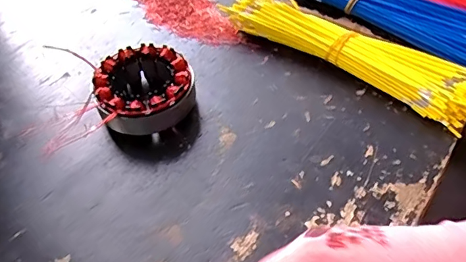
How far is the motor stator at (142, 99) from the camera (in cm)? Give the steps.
Edges: (93, 89), (195, 89)
Physical size ≈ 9.1 cm
Apparent size = 195 − 93 = 102 px
Focal length ≈ 470 px
Distance from the camera = focal length × physical size ÷ apparent size = 470 × 9.1 ÷ 102 = 41.9 cm
